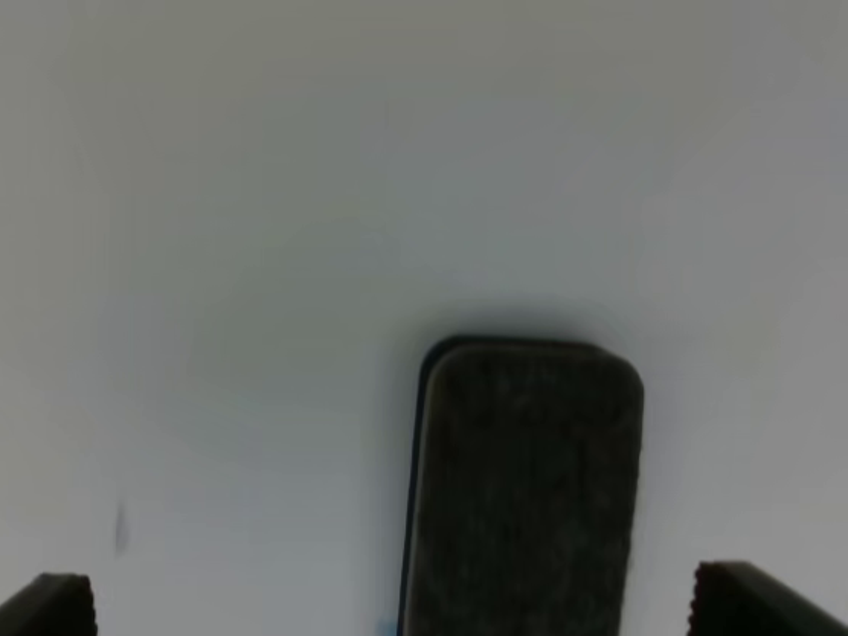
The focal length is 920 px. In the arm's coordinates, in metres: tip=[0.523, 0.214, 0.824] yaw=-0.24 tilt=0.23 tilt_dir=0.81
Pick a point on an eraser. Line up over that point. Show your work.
Eraser: at (522, 526)
Spot straight below the gripper: (332, 413)
Offset right in the picture ≈ 0.042 m
Offset up in the picture ≈ -0.024 m
Picture right, in the arm's axes = (cos(yaw), sin(yaw)) = (cos(-0.24), sin(-0.24)) = (0.971, -0.238)
Picture up, in the arm's axes = (-sin(yaw), cos(yaw)) = (0.238, 0.971)
Move = offset right · picture right + offset up · picture up = 0.042 · (0.971, -0.238) + (-0.024) · (0.238, 0.971) = (0.035, -0.033) m
Target = tip + move = (0.523, 0.214) + (0.035, -0.033) = (0.558, 0.181) m
Distance to move = √(0.035² + (-0.033)²) = 0.048 m
Already lined up (within 0.02 m)? 0.048 ≥ 0.02, so no
